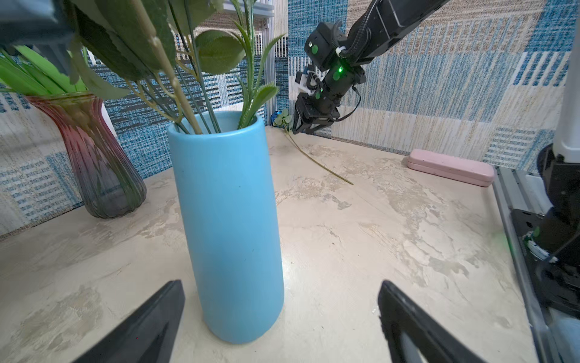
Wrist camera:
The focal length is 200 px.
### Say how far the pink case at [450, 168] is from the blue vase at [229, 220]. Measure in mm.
554

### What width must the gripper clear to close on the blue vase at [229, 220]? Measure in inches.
3.1

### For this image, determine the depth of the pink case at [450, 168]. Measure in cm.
48.0

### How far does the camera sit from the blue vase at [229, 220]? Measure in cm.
15.4

